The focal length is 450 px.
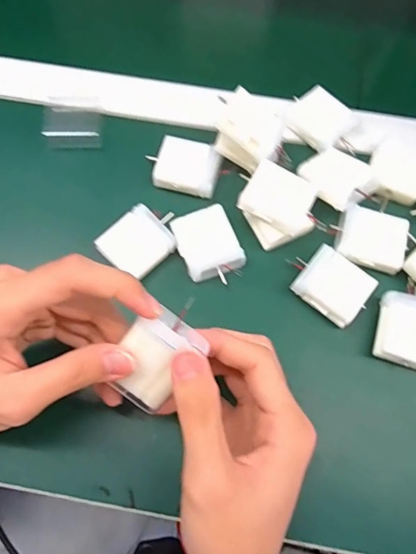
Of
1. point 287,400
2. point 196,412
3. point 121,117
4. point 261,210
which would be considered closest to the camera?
point 196,412

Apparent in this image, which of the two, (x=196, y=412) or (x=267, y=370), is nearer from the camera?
(x=196, y=412)

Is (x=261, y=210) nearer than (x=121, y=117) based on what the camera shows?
Yes

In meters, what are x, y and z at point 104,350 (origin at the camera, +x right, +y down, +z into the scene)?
(-0.055, 0.038, 0.234)

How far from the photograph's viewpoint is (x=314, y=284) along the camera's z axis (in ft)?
1.080

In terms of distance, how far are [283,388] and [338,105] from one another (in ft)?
0.832

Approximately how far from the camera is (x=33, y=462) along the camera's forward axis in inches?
11.79

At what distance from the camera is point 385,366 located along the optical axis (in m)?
0.332

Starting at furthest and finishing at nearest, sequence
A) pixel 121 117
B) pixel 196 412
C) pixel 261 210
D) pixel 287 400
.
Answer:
1. pixel 121 117
2. pixel 261 210
3. pixel 287 400
4. pixel 196 412

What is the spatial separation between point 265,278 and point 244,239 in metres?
0.035

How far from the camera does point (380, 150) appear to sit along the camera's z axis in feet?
1.244

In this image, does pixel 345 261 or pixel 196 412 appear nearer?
pixel 196 412

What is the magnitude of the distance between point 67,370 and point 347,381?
20.6cm

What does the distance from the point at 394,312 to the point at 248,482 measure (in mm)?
169

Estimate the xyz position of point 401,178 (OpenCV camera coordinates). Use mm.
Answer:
(151, -78, 369)

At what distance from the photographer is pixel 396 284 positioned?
344 millimetres

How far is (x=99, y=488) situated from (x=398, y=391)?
0.219 metres

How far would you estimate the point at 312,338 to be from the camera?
341mm

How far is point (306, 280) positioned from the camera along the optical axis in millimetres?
329

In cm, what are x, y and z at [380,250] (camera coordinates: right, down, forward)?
(12.8, -2.0, 34.8)

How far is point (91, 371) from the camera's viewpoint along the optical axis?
234 millimetres

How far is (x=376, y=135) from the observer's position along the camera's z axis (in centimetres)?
38.4

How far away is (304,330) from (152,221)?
140 mm
